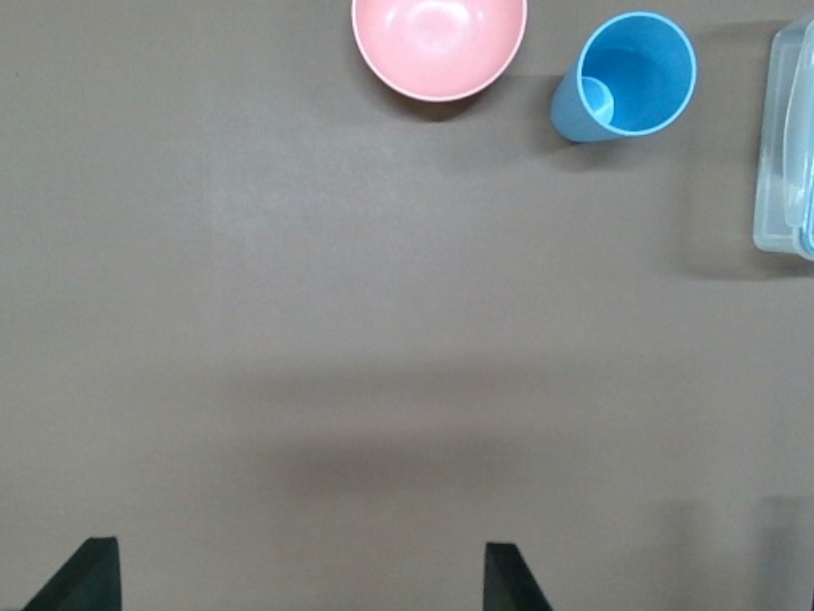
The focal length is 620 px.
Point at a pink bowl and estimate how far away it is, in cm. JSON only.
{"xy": [439, 15], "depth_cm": 51.6}
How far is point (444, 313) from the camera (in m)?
0.557
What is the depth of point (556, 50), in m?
0.529
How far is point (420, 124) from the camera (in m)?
0.538
